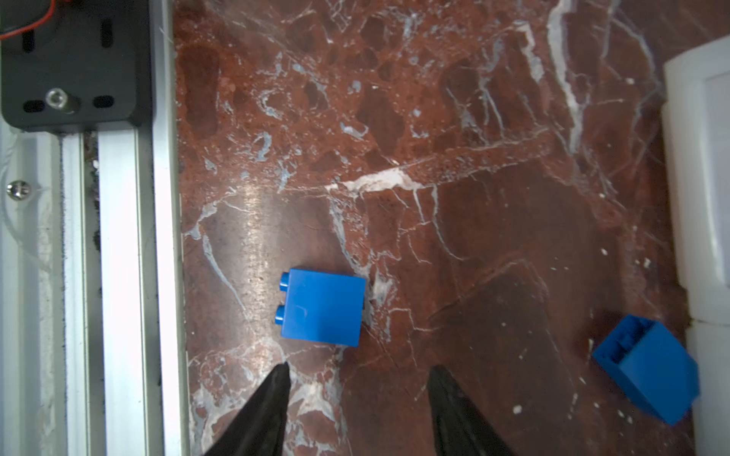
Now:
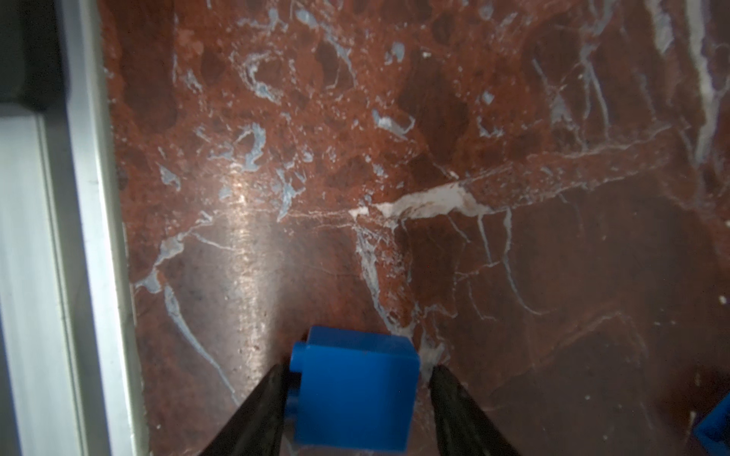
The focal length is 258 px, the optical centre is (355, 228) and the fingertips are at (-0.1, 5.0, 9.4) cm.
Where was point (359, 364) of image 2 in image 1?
[326, 279]
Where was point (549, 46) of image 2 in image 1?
[457, 79]
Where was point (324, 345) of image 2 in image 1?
[302, 270]
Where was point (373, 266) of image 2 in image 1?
[341, 224]
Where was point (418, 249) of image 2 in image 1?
[372, 212]
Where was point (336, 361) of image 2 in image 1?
[311, 277]
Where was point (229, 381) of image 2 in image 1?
[242, 302]
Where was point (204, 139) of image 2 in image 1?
[233, 142]
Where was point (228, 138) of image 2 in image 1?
[248, 141]
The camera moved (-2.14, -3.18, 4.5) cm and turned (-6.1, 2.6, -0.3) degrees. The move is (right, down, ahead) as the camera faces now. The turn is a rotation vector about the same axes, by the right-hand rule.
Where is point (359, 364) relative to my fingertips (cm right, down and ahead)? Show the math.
Match in image 1: (326, 279)
Lens distortion: small
Without the rotation = (326, 279) rotated by (6.1, -2.6, 0.3) degrees = (314, 251)
Disparity in y = 251 − 364 = -113 px
Pixels from centre = 251 − 228 = 23 px
Depth = (focal length × move down − pixels from centre × move ahead) / disparity = (258 × (-3.18) − 23 × 4.5) / (-113) = (-820.44 − 103.5) / (-113) = -923.94 / (-113) = 8.2 cm
Right of the camera ≈ 0.1 cm
Down from the camera ≈ 4.0 cm
From the fingertips = (right, down, depth) − fingertips = (0.1, 4.0, 8.2) − (-0.1, 5.0, 9.4) = (0.2, -1.0, -1.2) cm
Between the fingers? maybe
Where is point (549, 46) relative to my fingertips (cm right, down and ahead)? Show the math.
Match in image 1: (457, 79)
Lens distortion: small
Without the rotation = (457, 79) rotated by (6.1, -2.6, 0.3) degrees = (451, 43)
Disparity in x = 451 − 549 = -98 px
Pixels from centre = 451 − 355 = 96 px
Depth = (focal length × move right − pixels from centre × move ahead) / disparity = (258 × (-2.14) − 96 × 4.5) / (-98) = (-552.12 − 432) / (-98) = -984.12 / (-98) = 10.0 cm
Right of the camera ≈ 7.6 cm
Down from the camera ≈ -6.7 cm
From the fingertips = (right, down, depth) − fingertips = (7.6, -6.7, 10.0) − (-0.1, 5.0, 9.4) = (7.7, -11.7, 0.6) cm
Between the fingers? no
